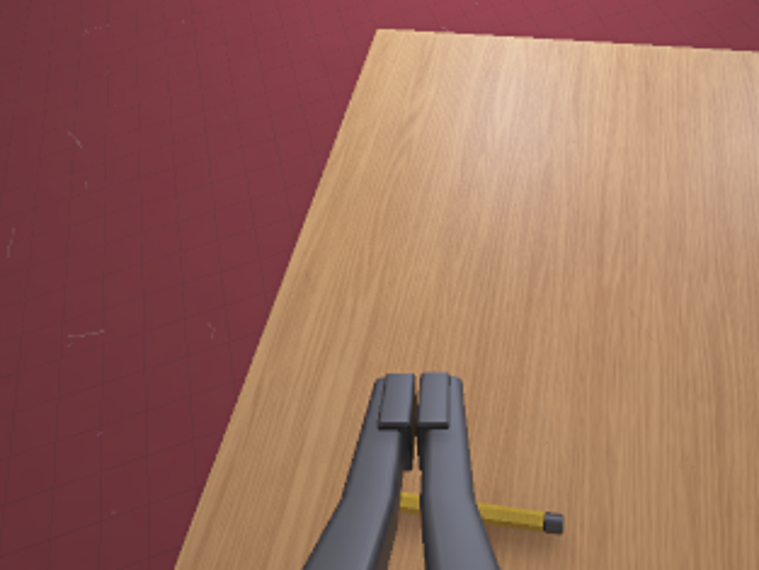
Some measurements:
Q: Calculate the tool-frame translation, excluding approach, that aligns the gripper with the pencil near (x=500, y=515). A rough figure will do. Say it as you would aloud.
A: three centimetres right and seventeen centimetres down
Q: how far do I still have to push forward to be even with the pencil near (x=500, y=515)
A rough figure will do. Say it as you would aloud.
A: ten centimetres
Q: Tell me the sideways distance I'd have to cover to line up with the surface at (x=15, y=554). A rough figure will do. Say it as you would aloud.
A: twenty-three centimetres left
